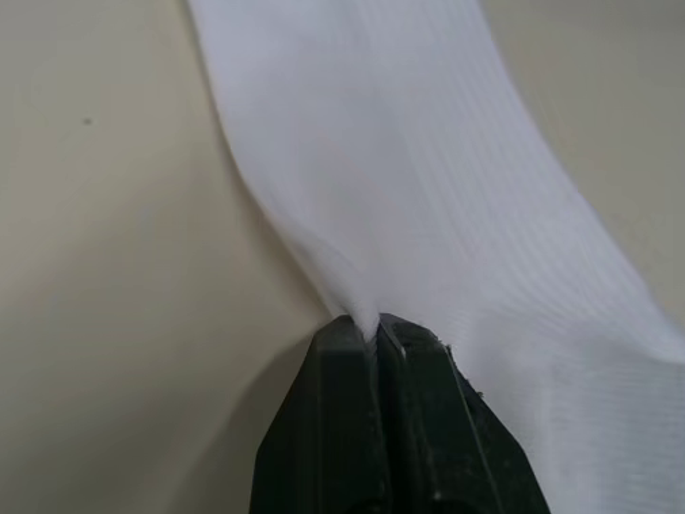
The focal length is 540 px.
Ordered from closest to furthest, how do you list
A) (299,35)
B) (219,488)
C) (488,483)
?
(488,483)
(219,488)
(299,35)

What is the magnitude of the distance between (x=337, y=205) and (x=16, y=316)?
0.198 ft

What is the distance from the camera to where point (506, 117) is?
0.125 meters

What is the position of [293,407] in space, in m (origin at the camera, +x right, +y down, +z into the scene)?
(-0.006, 0.019, 0.068)

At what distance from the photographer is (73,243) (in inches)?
3.71

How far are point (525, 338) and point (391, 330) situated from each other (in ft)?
0.122

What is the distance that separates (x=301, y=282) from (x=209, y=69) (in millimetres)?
47

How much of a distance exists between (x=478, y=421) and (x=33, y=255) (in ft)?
0.257

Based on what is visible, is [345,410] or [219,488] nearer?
[345,410]

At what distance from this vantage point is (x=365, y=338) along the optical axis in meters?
0.091

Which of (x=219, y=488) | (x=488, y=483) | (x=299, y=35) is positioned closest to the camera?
(x=488, y=483)

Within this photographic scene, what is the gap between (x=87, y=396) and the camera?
85 millimetres

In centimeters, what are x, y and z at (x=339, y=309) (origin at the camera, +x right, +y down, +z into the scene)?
(-0.1, 1.0, 9.7)

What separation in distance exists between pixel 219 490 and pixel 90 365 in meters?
0.030

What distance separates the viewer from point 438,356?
0.076 metres

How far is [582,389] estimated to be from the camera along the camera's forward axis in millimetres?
104

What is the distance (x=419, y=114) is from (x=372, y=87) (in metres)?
0.012

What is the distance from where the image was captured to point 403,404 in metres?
0.067

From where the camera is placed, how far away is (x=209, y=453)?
87mm

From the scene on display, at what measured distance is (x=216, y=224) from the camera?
10.1 cm

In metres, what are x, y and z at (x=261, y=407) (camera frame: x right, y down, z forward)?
(-0.014, 0.026, 0.092)

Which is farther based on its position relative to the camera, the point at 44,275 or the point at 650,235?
the point at 650,235

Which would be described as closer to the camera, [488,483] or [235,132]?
[488,483]
